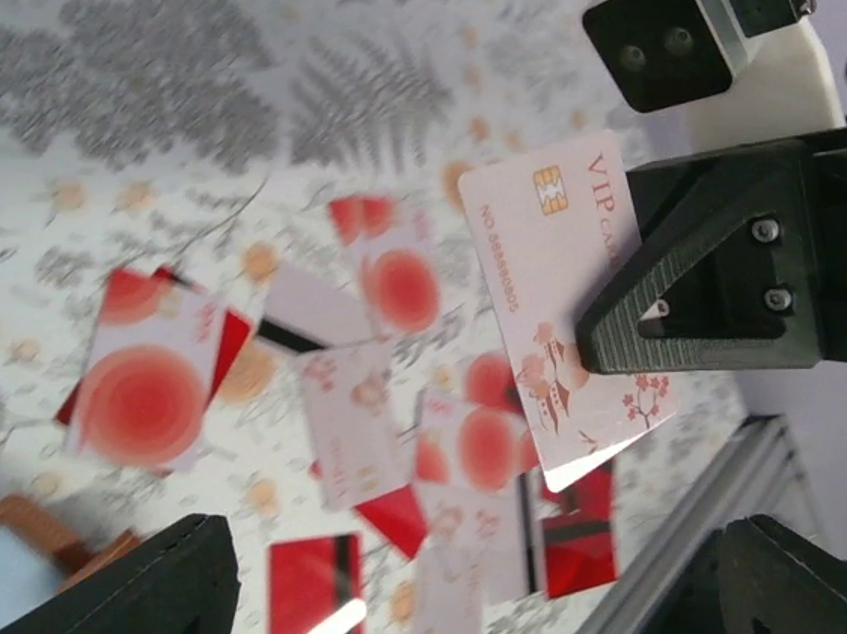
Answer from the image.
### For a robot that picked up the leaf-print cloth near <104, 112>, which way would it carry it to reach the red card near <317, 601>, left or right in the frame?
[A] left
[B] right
B

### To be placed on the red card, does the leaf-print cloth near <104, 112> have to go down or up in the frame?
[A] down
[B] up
A

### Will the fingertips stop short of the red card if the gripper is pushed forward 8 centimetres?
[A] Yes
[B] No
A

